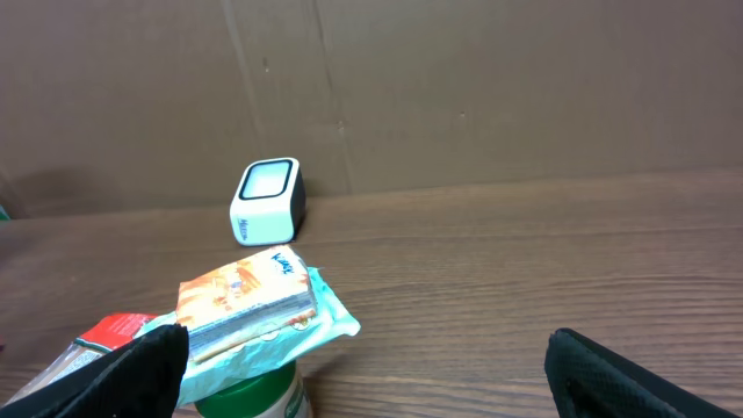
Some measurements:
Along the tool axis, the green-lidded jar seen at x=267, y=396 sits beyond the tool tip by eighty-two millimetres.
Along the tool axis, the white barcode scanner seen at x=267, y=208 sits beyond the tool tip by three hundred eighty-nine millimetres.
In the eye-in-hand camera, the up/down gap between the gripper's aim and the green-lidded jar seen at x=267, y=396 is one hundred twenty-one millimetres down.
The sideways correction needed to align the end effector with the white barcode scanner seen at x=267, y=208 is one hundred thirty-nine millimetres left.
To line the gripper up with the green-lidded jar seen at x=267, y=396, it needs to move sixty millimetres left.
